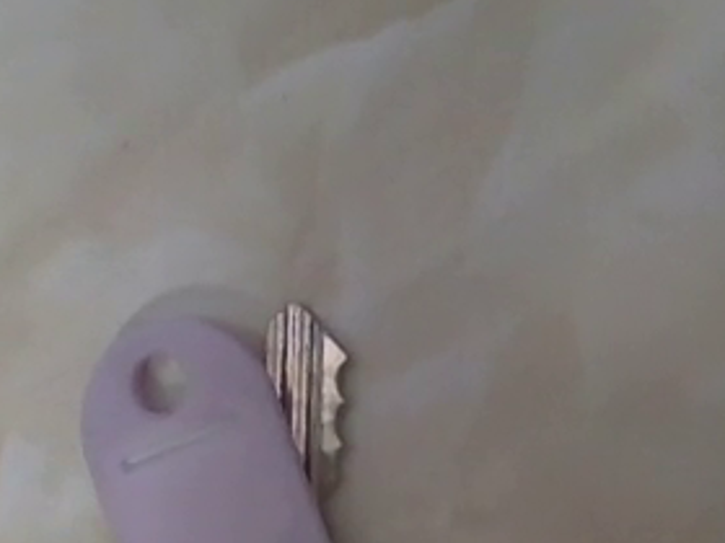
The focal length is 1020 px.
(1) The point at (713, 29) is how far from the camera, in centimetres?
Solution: 8.4
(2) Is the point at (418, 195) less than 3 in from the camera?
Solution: no
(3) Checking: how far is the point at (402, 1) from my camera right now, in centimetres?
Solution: 9.3
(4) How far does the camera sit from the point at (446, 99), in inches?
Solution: 3.6
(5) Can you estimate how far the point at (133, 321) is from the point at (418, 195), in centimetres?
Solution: 3.1
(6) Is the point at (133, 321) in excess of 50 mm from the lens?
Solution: yes
